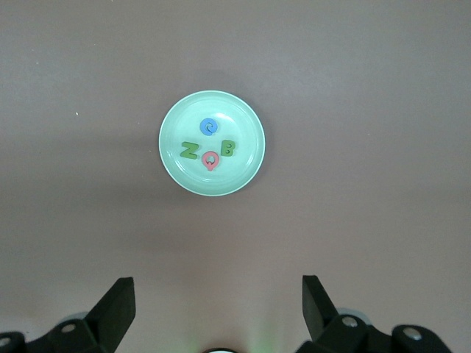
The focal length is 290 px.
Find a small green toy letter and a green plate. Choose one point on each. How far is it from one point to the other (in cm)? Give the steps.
Small green toy letter: pixel (192, 147), depth ≈ 54.7 cm
Green plate: pixel (211, 137), depth ≈ 54.8 cm
Difference across the image ≈ 4.1 cm
Depth difference = 54.8 − 54.7 = 0.1 cm
Distance = √(difference across the image² + depth difference²) = √(4.1² + 0.1²) = 4.1 cm
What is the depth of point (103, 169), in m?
0.567
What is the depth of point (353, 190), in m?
0.575
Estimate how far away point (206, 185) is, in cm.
56.2
